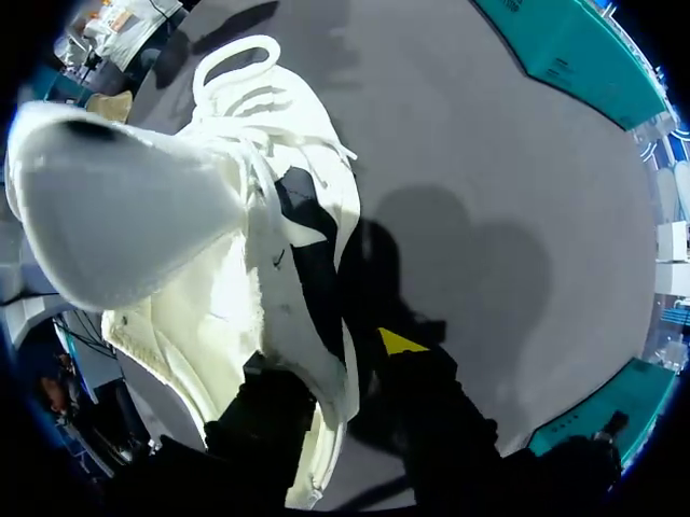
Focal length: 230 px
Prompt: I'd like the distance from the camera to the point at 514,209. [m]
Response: 0.147 m

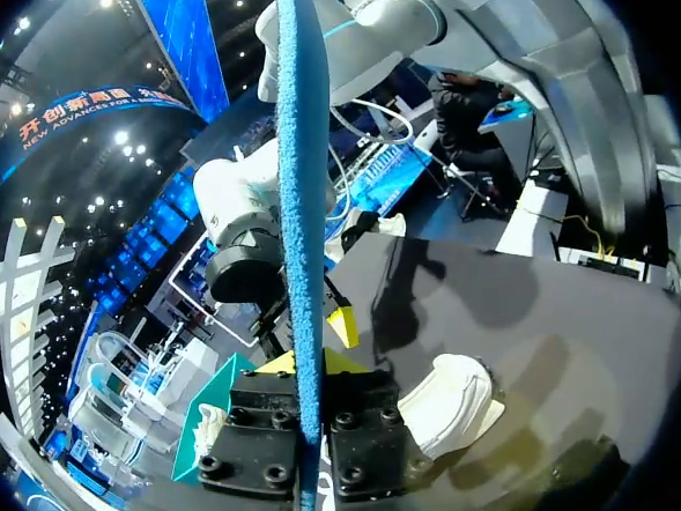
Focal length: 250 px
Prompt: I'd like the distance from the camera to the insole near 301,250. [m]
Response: 0.052 m

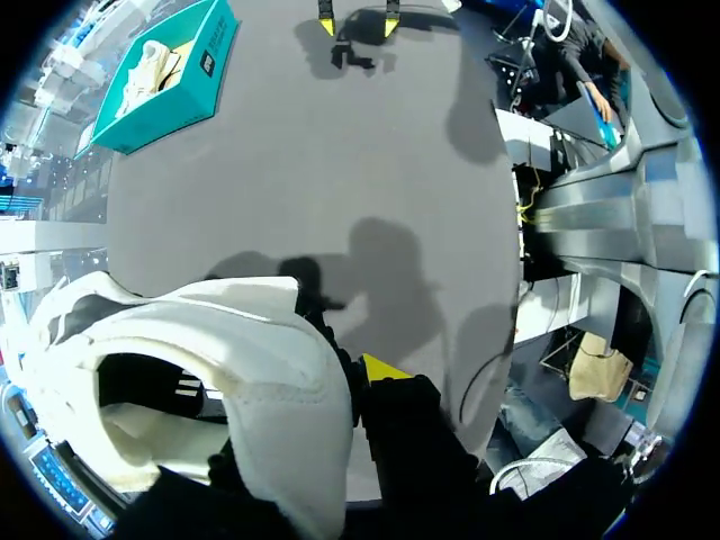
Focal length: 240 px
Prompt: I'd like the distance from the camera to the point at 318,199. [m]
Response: 0.383 m

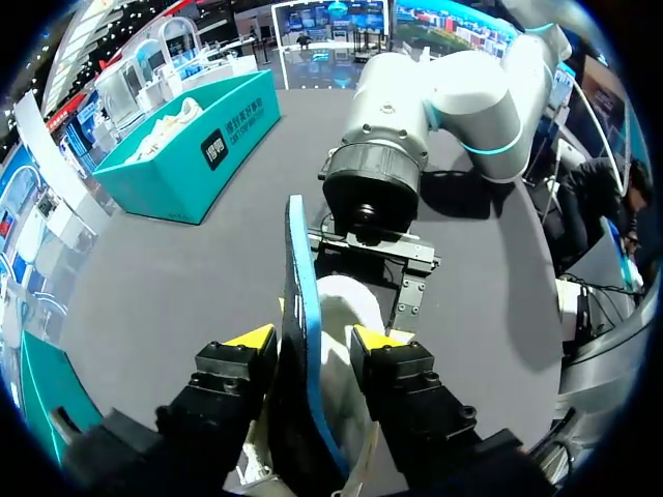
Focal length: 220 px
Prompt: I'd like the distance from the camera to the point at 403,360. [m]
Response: 0.074 m

